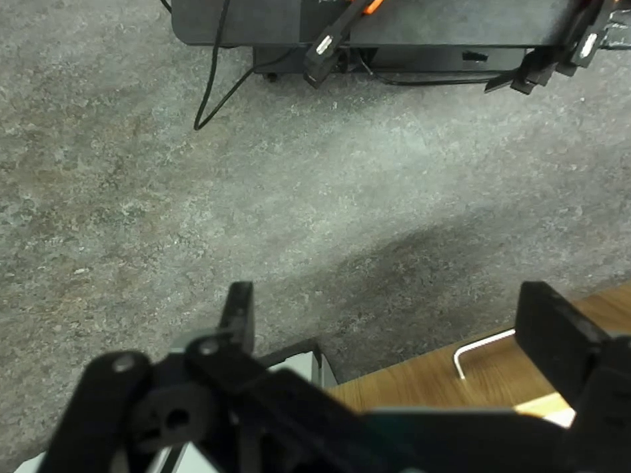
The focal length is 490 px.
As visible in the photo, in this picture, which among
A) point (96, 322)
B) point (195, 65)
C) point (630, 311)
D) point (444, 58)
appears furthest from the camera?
point (96, 322)

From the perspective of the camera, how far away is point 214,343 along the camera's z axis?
0.116 metres

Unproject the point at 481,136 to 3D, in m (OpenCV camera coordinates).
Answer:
(0.407, -0.246, 1.230)

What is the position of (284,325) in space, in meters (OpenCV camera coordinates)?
(-0.086, 0.247, 1.350)

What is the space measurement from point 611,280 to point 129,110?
1.319 m

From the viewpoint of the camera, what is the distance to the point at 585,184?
1.234m

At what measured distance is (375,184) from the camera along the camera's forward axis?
1273 millimetres

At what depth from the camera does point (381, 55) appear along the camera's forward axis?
1083 millimetres

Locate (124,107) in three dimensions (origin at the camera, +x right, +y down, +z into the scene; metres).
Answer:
(-0.511, -0.346, 1.282)

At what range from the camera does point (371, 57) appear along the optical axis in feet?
3.587

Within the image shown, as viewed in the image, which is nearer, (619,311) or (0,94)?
(619,311)

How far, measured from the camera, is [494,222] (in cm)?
126.5

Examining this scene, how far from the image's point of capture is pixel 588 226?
1254mm

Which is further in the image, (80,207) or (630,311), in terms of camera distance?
(80,207)

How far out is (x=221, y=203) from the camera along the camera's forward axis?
131.3cm

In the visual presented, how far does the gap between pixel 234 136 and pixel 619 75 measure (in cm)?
93.4

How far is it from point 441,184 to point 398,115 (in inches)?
8.13

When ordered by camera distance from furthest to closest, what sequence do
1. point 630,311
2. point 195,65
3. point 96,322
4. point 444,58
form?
point 96,322
point 195,65
point 444,58
point 630,311

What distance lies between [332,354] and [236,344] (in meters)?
1.272

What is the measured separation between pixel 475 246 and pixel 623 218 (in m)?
0.354

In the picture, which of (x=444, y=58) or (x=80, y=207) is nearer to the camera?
(x=444, y=58)

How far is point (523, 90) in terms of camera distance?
55.7cm

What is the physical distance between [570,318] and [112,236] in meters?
1.368
